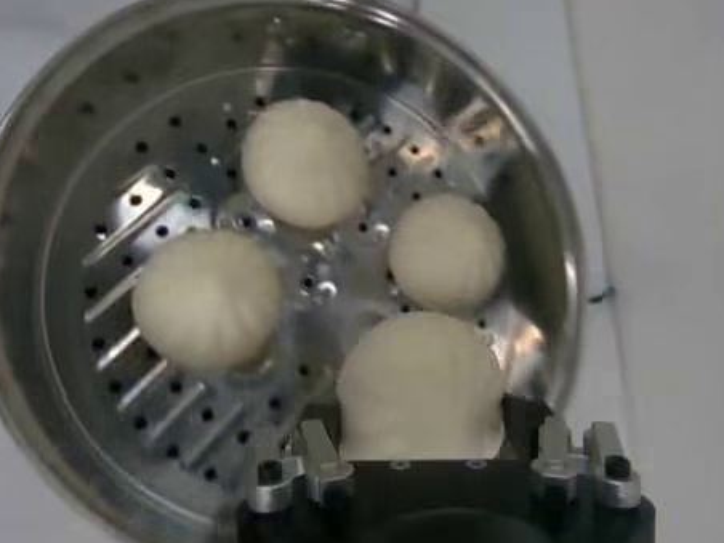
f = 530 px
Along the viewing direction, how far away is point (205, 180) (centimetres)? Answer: 32.8 centimetres
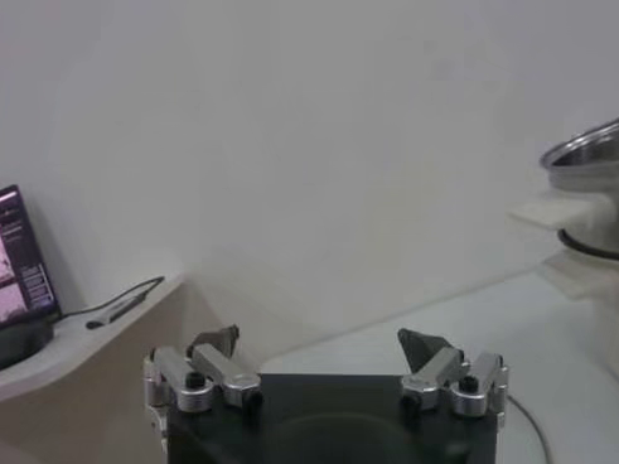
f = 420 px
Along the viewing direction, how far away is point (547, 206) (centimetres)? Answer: 33.4 centimetres
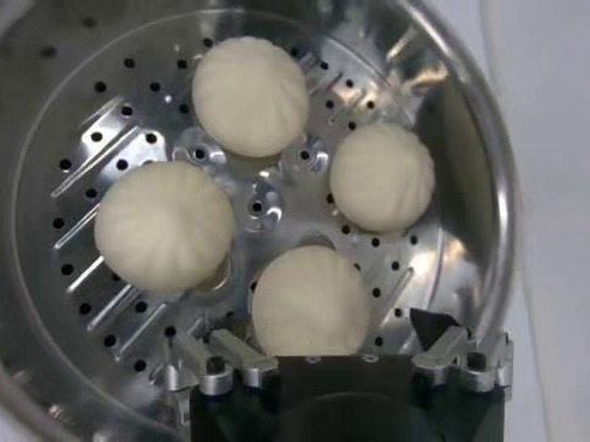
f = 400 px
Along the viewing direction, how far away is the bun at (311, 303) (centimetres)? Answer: 23.8 centimetres
